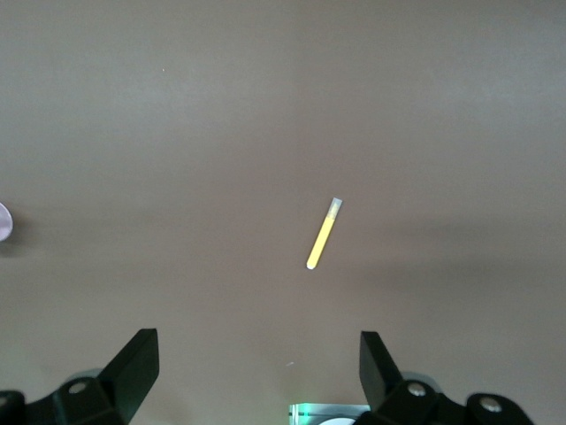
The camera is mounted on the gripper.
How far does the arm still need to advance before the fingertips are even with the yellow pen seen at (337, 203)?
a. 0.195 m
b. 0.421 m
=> b
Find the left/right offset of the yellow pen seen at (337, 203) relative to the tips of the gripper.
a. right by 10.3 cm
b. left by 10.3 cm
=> a
